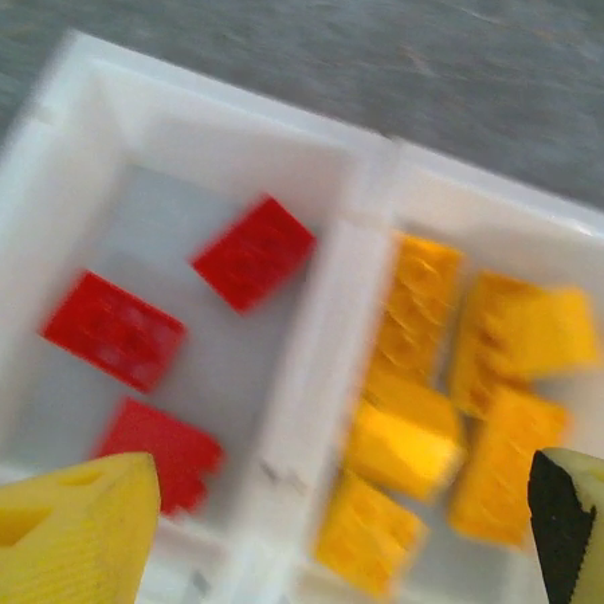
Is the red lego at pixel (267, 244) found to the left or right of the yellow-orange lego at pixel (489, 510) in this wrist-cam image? left
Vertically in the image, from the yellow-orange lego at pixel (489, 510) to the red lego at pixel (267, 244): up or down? up
